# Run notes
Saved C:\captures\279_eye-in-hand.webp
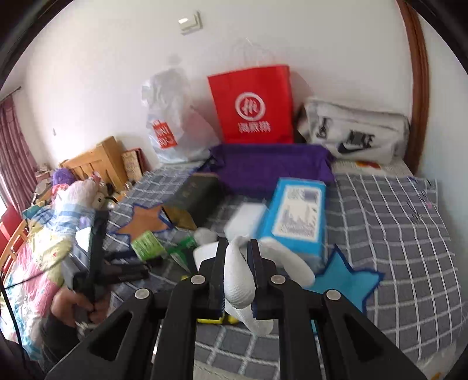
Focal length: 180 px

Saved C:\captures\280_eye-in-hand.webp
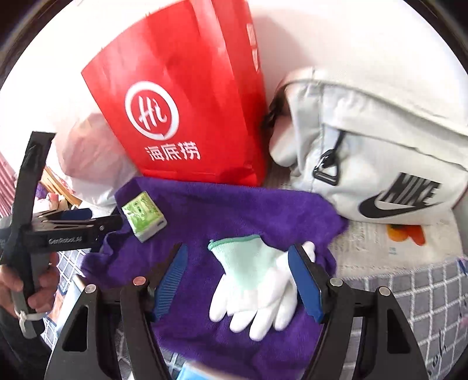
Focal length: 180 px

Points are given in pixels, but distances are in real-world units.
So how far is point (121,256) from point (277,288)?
24.6 centimetres.

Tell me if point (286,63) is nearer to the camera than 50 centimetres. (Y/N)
Y.

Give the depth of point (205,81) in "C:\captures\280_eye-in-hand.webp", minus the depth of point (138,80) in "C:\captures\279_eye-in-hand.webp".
-45.4 centimetres.

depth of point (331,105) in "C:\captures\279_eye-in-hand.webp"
40.2 centimetres.

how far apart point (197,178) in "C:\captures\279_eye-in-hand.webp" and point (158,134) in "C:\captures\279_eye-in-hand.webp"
28.6 centimetres.

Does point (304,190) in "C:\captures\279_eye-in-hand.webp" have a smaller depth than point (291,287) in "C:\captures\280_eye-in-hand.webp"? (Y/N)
N.

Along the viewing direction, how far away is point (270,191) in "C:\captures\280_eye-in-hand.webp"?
22.4 centimetres.

